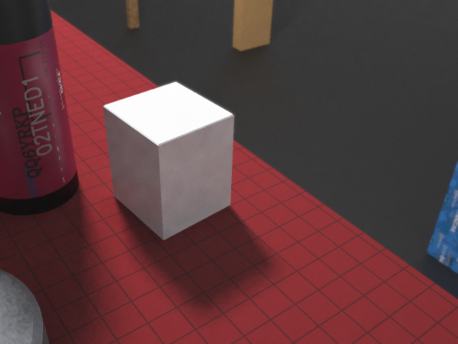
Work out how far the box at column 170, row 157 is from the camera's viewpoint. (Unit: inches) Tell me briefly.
About 12.8 in from the camera.

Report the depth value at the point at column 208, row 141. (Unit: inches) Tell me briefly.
It's about 13.4 in away.

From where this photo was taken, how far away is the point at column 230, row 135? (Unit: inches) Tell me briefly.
Maybe 13.9 in.

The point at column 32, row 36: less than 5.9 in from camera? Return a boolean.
False

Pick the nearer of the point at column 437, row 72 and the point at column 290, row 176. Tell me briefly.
The point at column 290, row 176 is the nearer one.

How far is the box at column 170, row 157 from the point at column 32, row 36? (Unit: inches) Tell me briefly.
Just about 4.4 in.

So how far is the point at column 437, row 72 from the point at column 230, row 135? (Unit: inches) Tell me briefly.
Just about 114.6 in.

